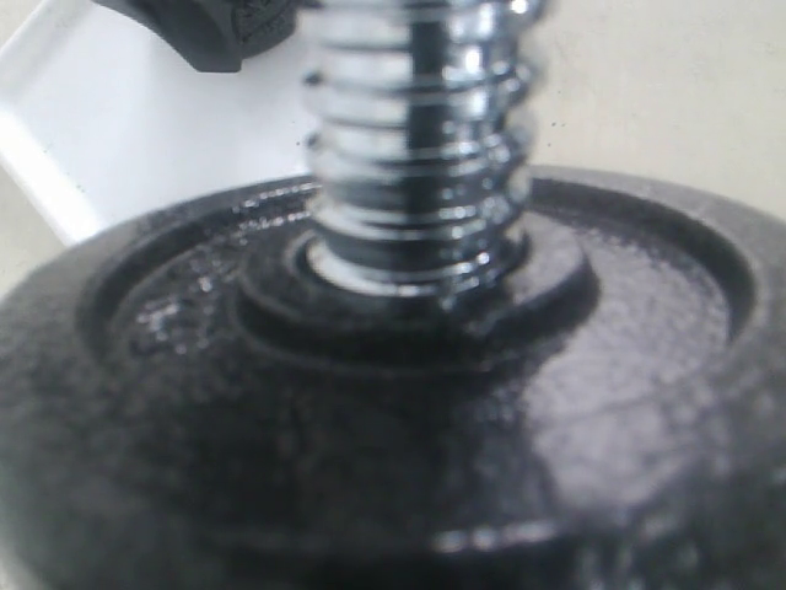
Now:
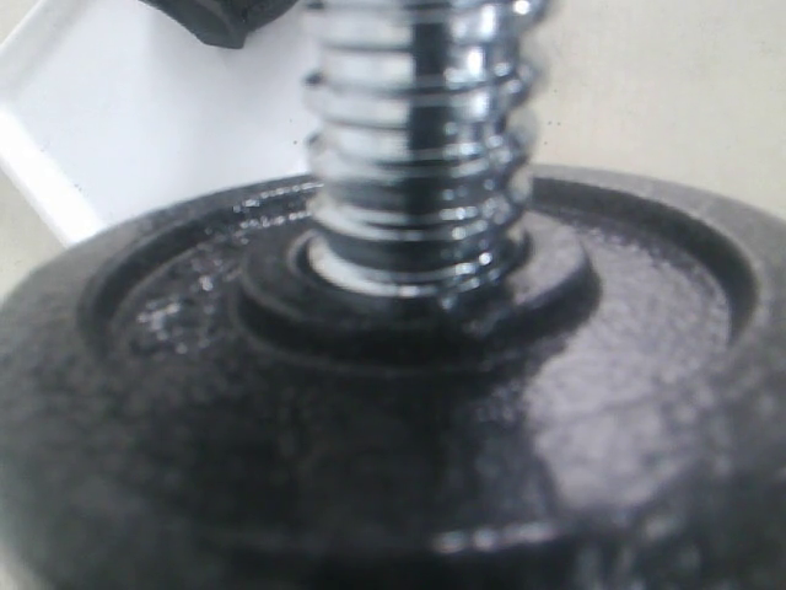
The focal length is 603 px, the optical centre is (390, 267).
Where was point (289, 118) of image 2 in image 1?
[291, 119]
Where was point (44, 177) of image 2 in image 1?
[46, 178]
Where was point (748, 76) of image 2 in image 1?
[752, 78]
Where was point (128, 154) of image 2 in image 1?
[130, 155]
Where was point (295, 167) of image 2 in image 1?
[294, 168]
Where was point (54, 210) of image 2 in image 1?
[56, 211]
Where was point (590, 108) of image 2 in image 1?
[593, 110]
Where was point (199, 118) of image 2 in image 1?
[201, 119]
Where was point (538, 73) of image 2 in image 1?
[536, 72]
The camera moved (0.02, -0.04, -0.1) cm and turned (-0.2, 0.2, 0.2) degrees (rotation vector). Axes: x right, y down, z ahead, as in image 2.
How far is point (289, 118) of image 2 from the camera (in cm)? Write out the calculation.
In image 1: (291, 119)
Lens distortion: small
Without the rotation = (291, 119) rotated by (0.2, -0.2, -0.2) degrees = (288, 117)
Disparity in x = 288 − 289 = -1 px, too small to triangulate
Estimated depth ≈ 29.7 cm
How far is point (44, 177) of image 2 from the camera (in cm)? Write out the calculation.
In image 1: (46, 178)
Lens distortion: small
Without the rotation = (46, 178) rotated by (0.2, -0.2, -0.2) degrees = (43, 177)
Disparity in x = 43 − 44 = -1 px, too small to triangulate
Estimated depth ≈ 32.9 cm
